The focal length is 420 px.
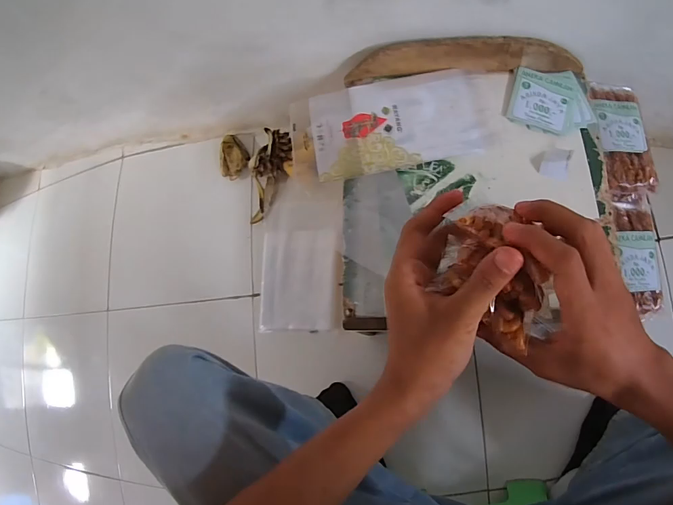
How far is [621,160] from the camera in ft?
1.798

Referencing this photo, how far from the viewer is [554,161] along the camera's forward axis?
1.748 ft

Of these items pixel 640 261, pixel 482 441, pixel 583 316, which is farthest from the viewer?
pixel 482 441

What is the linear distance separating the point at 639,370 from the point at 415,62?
1.777 feet

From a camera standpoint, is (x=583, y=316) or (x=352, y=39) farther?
(x=352, y=39)

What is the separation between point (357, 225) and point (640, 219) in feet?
1.555

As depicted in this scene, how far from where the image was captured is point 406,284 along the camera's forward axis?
276mm

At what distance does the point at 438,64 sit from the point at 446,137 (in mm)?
128

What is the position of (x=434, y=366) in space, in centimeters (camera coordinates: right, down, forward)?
(6.1, 7.3, 25.4)

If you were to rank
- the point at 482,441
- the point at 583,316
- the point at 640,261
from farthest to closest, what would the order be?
the point at 482,441
the point at 640,261
the point at 583,316

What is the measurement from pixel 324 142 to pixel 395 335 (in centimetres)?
40.4

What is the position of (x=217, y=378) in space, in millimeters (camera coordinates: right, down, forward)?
(-109, 112, 352)

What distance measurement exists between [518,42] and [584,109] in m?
0.147

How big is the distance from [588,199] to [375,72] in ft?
1.255

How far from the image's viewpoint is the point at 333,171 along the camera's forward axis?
60.5cm

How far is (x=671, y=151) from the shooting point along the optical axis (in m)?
0.674

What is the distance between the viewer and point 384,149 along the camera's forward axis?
590mm

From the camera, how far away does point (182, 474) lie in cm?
31.7

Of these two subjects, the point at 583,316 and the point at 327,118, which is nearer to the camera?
the point at 583,316

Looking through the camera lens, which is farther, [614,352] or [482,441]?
[482,441]

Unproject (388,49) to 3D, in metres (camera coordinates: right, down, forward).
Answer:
(0.073, -0.313, 0.585)

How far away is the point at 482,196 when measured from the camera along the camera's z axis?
1.819ft

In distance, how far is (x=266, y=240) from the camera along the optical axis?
0.806 meters
